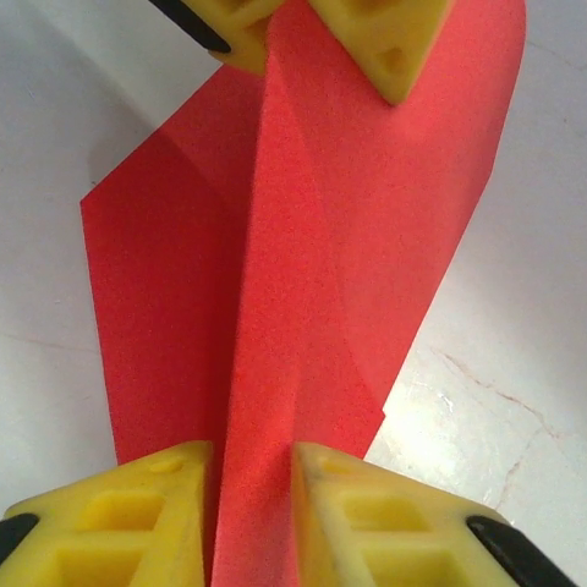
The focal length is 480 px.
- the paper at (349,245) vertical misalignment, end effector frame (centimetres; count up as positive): 3.2
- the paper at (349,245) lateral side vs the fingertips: right
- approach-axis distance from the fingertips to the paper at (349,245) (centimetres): 3.6
